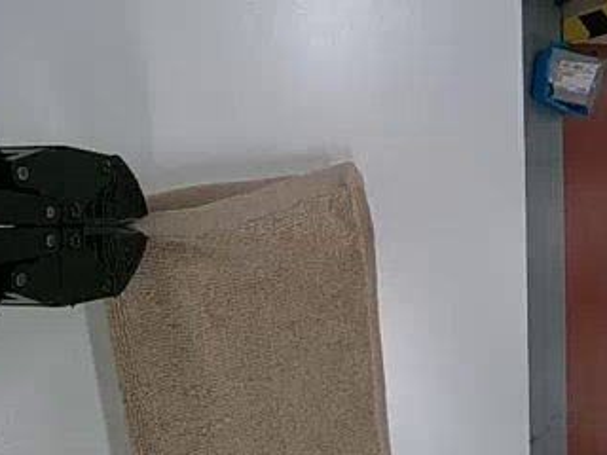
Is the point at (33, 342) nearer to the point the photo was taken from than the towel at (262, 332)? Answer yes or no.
Yes
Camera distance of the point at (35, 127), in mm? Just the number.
185
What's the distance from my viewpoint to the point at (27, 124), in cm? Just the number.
18.4
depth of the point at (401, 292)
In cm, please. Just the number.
30.9
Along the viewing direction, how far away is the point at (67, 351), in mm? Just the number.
200
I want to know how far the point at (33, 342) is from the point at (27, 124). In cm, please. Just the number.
10.5
